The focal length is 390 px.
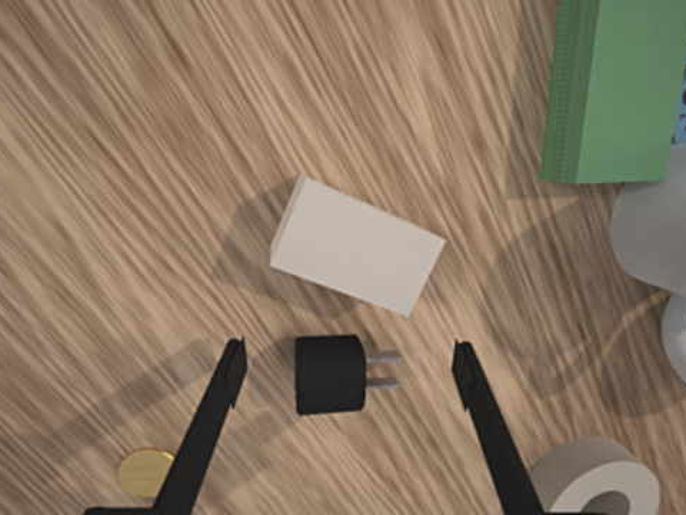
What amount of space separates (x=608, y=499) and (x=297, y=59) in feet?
0.907

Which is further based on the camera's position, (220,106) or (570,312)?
(570,312)

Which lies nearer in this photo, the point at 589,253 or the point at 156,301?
the point at 156,301

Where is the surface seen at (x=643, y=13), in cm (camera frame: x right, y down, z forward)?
(10.6, -8.6, 13.7)

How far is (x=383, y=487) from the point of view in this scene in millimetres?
200

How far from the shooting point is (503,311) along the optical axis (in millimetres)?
184

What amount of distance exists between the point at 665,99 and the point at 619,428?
0.172m

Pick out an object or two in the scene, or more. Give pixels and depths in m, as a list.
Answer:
- plug (336, 374): 0.149 m
- coin (145, 471): 0.173 m
- block (353, 246): 0.133 m

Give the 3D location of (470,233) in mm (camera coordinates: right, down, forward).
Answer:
(56, -10, 172)

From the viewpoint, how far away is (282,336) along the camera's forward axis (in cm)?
17.0

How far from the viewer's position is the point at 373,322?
6.89 inches

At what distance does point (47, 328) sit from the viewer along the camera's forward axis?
15.3cm

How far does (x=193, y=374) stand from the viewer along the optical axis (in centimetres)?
16.8

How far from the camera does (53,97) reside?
0.134 meters

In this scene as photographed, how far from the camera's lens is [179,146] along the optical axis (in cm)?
14.4

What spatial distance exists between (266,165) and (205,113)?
28 mm

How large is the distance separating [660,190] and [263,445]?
203 mm
